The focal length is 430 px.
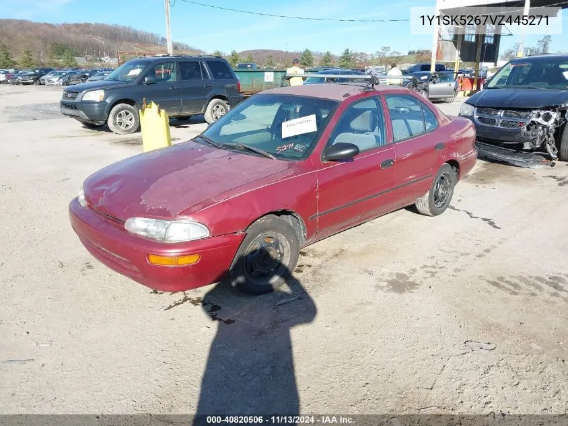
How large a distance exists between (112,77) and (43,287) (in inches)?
359

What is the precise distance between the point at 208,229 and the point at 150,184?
0.71 m

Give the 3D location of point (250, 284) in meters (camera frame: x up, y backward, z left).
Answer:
(-0.56, -3.35, 0.26)

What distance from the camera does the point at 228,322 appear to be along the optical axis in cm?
314

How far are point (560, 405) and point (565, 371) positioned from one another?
0.34 meters

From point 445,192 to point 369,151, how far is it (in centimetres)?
171

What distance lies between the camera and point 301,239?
3.69 m

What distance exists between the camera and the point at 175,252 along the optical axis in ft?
9.51

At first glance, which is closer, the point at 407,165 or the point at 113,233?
the point at 113,233

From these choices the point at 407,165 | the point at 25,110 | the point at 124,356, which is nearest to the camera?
the point at 124,356

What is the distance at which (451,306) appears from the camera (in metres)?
3.38

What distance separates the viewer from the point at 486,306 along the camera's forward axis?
3.39m

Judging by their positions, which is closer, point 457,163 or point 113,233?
point 113,233

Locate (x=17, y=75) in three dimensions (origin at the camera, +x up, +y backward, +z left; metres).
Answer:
(12.68, -39.70, 24.64)

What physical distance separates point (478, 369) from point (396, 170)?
2.20m

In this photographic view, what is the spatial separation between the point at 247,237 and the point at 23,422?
171 cm

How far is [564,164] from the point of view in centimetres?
811

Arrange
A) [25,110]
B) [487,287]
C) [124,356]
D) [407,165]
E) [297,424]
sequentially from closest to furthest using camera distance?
[297,424] < [124,356] < [487,287] < [407,165] < [25,110]

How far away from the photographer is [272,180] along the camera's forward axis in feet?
11.0

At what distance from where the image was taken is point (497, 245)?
4541 mm

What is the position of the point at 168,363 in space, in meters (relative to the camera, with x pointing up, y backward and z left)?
(-0.96, -2.73, 0.73)

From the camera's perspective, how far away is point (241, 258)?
3228 millimetres

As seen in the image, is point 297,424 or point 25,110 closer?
point 297,424
